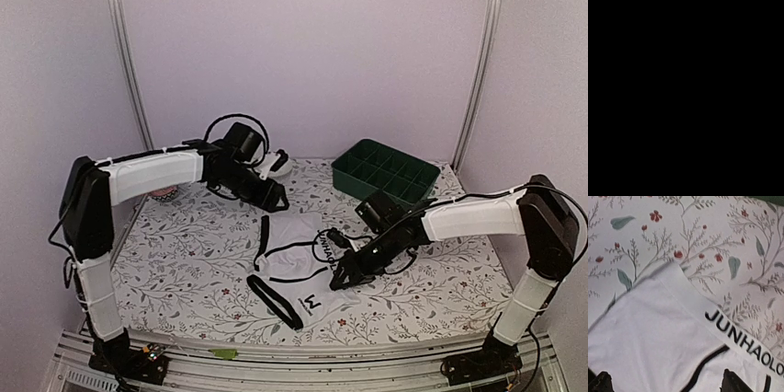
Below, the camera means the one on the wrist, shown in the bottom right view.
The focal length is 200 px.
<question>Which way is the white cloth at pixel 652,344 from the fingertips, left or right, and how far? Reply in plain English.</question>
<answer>To be in line with the white cloth at pixel 652,344, the fingertips should slide 0.7 inches left.</answer>
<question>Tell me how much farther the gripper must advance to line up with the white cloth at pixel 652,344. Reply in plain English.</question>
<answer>The gripper's remaining advance to be level with the white cloth at pixel 652,344 is 4.0 inches.</answer>
